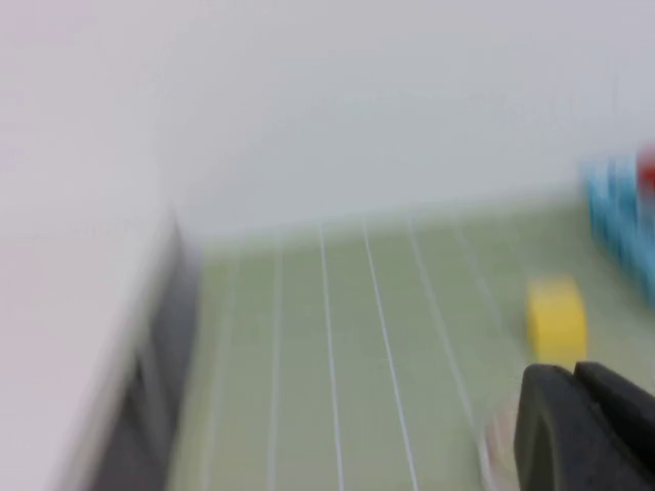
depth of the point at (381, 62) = 25.6 inches
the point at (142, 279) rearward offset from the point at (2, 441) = 7.0 inches
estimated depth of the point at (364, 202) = 29.2 inches
